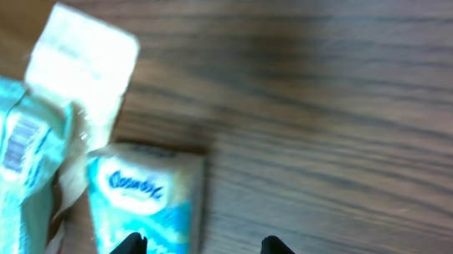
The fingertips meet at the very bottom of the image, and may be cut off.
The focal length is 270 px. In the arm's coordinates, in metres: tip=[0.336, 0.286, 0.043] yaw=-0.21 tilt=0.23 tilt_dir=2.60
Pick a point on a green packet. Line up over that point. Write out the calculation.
Green packet: at (7, 130)
Where the gripper would land: (232, 184)
Gap right in the image ≈ -0.096 m
Gap up in the image ≈ 0.032 m
Image right, in the arm's axes = (cos(yaw), sin(yaw)) = (cos(-0.21), sin(-0.21)) = (0.978, -0.208)
Image up, in the arm's axes = (-sin(yaw), cos(yaw)) = (0.208, 0.978)
Move = gap right · image right + gap up · image up = -0.096 · (0.978, -0.208) + 0.032 · (0.208, 0.978) = (-0.087, 0.051) m
Goal = tip + move = (0.336, 0.286) + (-0.087, 0.051) = (0.249, 0.337) m
Distance to move = √((-0.087)² + 0.051²) = 0.101 m
Lined up before moving (within 0.02 m)? 0.101 ≥ 0.02, so no
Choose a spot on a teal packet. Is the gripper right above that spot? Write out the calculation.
Teal packet: at (145, 179)
Where the gripper would land: (232, 184)
Gap right in the image ≈ -0.035 m
Gap up in the image ≈ 0.012 m
Image right, in the arm's axes = (cos(yaw), sin(yaw)) = (cos(-0.21), sin(-0.21)) = (0.978, -0.208)
Image up, in the arm's axes = (-sin(yaw), cos(yaw)) = (0.208, 0.978)
Move = gap right · image right + gap up · image up = -0.035 · (0.978, -0.208) + 0.012 · (0.208, 0.978) = (-0.032, 0.019) m
Goal = tip + move = (0.336, 0.286) + (-0.032, 0.019) = (0.304, 0.305) m
Distance to move = √((-0.032)² + 0.019²) = 0.037 m
Lined up (within 0.02 m)? 0.037 ≥ 0.02, so no
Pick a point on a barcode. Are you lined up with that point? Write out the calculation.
Barcode: at (26, 129)
Where the gripper would land: (232, 184)
Gap right in the image ≈ -0.089 m
Gap up in the image ≈ 0.032 m
Image right, in the arm's axes = (cos(yaw), sin(yaw)) = (cos(-0.21), sin(-0.21)) = (0.978, -0.208)
Image up, in the arm's axes = (-sin(yaw), cos(yaw)) = (0.208, 0.978)
Move = gap right · image right + gap up · image up = -0.089 · (0.978, -0.208) + 0.032 · (0.208, 0.978) = (-0.080, 0.050) m
Goal = tip + move = (0.336, 0.286) + (-0.080, 0.050) = (0.256, 0.336) m
Distance to move = √((-0.080)² + 0.050²) = 0.094 m
Lined up (within 0.02 m)? 0.094 ≥ 0.02, so no
